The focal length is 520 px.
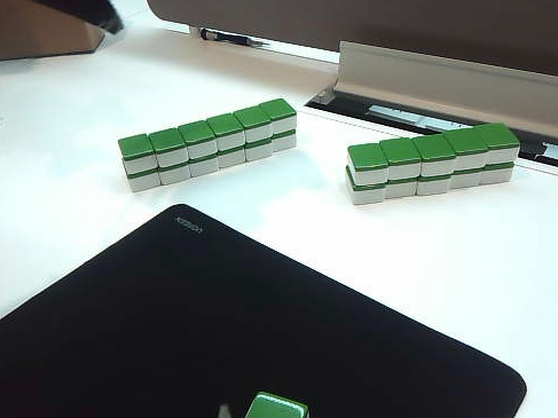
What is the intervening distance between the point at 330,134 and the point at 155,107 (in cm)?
25.9

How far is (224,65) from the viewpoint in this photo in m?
0.833

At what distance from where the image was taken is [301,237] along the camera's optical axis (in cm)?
49.2

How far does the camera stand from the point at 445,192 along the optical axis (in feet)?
1.736

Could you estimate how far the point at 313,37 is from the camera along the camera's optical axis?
784mm

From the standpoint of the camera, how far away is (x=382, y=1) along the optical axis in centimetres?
68.8

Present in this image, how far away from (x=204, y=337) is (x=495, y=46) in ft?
1.625

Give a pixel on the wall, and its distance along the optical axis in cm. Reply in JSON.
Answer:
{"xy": [210, 143], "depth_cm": 57.1}

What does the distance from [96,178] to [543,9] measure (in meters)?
0.533

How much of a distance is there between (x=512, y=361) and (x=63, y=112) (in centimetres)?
64.4

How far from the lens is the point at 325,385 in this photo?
35.8cm

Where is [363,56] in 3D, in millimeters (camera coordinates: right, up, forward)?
(115, 206, 713)

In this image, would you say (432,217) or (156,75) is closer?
(432,217)

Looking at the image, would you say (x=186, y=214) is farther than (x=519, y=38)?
No

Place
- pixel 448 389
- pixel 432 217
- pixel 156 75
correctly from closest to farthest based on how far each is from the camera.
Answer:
1. pixel 448 389
2. pixel 432 217
3. pixel 156 75

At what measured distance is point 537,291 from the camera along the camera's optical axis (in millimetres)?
416

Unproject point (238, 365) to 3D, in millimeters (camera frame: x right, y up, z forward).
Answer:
(-29, -114, 376)

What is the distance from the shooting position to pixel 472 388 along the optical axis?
1.143 feet
